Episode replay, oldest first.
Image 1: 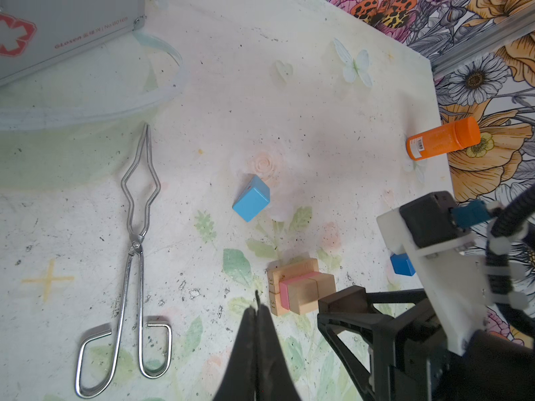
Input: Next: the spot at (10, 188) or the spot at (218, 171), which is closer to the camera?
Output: the spot at (10, 188)
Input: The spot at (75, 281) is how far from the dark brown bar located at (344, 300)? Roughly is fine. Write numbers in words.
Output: ten inches
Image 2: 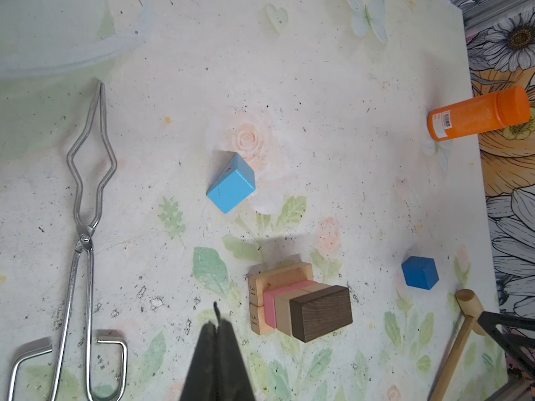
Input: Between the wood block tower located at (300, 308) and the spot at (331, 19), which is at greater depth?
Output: the spot at (331, 19)
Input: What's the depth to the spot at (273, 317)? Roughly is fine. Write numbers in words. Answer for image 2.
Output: ten inches
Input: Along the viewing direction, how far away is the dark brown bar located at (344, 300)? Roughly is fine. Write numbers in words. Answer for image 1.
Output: nine inches
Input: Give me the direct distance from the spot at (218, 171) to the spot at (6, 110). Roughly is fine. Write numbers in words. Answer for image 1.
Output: eight inches
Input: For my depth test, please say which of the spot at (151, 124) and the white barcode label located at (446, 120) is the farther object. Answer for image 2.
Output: the white barcode label located at (446, 120)
